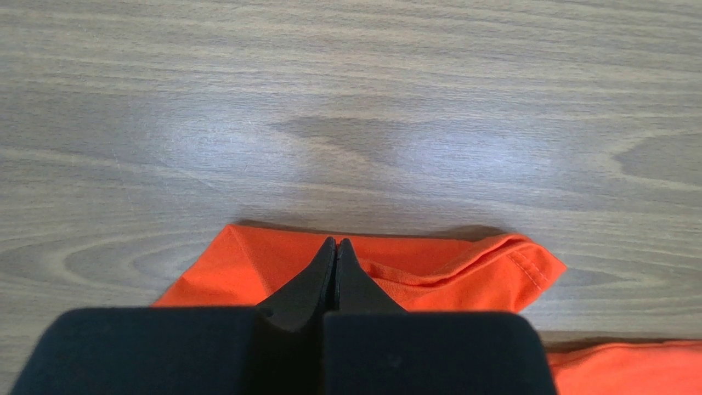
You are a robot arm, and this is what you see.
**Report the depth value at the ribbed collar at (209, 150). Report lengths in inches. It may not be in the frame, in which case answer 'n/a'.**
n/a

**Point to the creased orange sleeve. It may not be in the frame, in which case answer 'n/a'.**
(462, 263)

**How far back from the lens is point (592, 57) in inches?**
7.4

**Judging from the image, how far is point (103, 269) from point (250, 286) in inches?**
3.1

